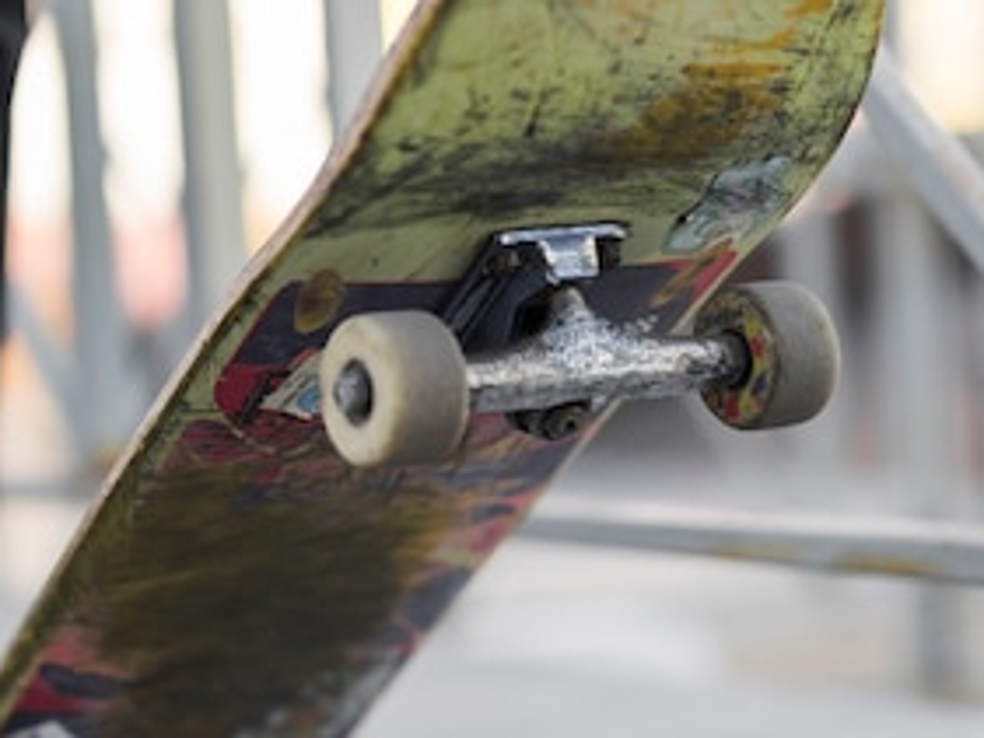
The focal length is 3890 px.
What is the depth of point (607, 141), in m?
1.574
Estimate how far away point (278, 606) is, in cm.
177.4
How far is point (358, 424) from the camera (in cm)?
153.1
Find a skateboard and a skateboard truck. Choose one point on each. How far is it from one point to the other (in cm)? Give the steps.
Skateboard: pixel (414, 389), depth ≈ 150.3 cm
Skateboard truck: pixel (565, 355), depth ≈ 158.3 cm
Gap across the image ≈ 6.6 cm
Depth gap = 158.3 - 150.3 = 8.0 cm
Distance = √(gap across the image² + depth gap²) = √(6.6² + 8.0²) = 10.4 cm
